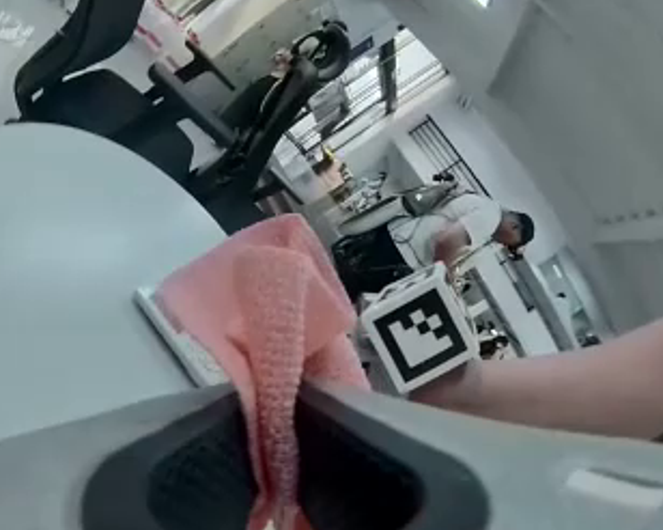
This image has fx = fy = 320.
The cloth at pixel (289, 291) has a depth from the camera of ten centimetres.
The distance from the camera to pixel (106, 108) comes out to seventy-three centimetres.
Measured from the camera, the closer of pixel (321, 300) and pixel (65, 279) is pixel (321, 300).
Subtracting the depth of pixel (63, 307) from that of pixel (528, 46) gives two hundred twenty centimetres.
When pixel (108, 401) and pixel (311, 518) are compared by distance to the camera, the closer is pixel (311, 518).
